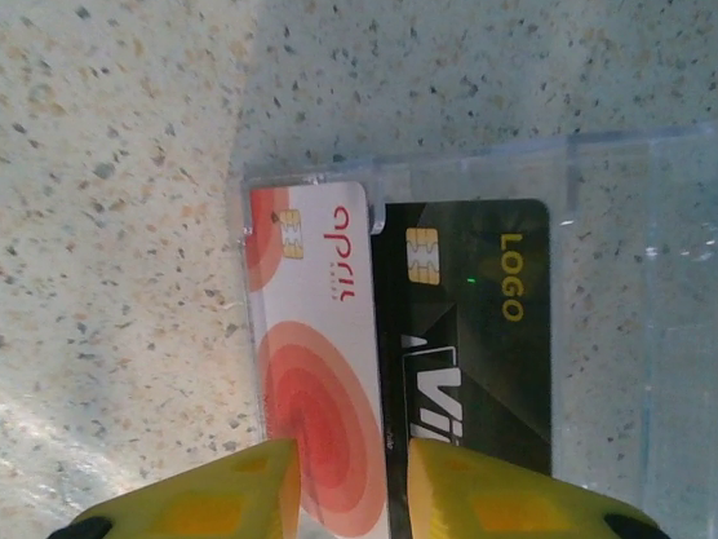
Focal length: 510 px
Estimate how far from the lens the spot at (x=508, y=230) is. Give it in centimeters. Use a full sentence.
Along the camera's viewing axis, the spot at (x=508, y=230) is 8.7 cm out.

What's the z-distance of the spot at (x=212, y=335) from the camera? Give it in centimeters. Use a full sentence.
The camera's distance to the spot at (x=212, y=335) comes out to 14.3 cm.

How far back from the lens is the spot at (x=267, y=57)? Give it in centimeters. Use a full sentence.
The z-distance from the camera to the spot at (x=267, y=57) is 13.5 cm.

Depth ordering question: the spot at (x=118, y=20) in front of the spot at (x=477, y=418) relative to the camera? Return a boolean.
False

